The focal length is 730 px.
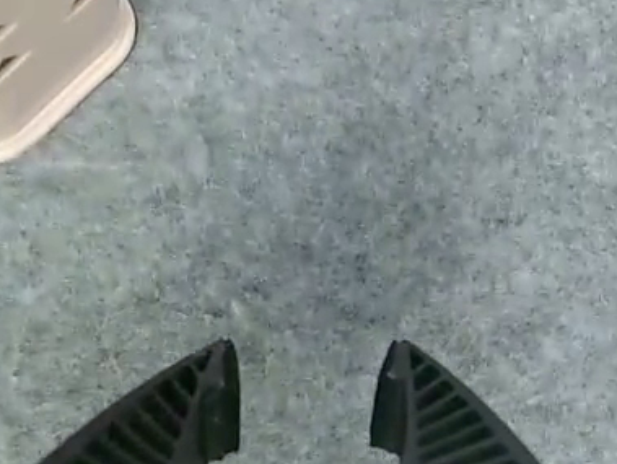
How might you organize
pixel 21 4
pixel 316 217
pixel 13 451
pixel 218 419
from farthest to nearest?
pixel 316 217, pixel 13 451, pixel 21 4, pixel 218 419

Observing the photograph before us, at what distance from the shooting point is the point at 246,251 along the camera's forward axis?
0.748 ft

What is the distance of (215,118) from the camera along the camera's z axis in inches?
9.21

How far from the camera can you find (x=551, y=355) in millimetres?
238

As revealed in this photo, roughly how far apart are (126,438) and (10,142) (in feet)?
0.471

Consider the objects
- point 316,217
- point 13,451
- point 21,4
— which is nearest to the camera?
point 21,4

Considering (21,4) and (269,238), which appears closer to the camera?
(21,4)

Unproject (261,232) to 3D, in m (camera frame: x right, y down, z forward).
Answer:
(-0.015, 0.000, 0.230)

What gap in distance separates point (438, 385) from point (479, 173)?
140mm

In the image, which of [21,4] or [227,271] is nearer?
[21,4]

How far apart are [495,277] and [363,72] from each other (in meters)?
0.080

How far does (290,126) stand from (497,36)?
8.1cm

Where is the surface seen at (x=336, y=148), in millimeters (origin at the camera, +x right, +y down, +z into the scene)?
(9, -27, 239)

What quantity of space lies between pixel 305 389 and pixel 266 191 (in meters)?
0.063

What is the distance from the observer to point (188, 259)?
22.4 centimetres

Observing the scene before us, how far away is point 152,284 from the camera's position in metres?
0.221

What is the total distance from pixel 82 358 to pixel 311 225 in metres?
0.080

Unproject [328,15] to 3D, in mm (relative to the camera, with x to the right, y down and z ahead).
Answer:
(6, -72, 248)

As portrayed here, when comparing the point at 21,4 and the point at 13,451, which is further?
the point at 13,451

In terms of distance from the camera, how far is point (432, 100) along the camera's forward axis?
0.249 metres

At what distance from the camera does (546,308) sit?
24.1 centimetres

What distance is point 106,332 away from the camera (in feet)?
0.708

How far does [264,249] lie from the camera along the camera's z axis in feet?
0.751
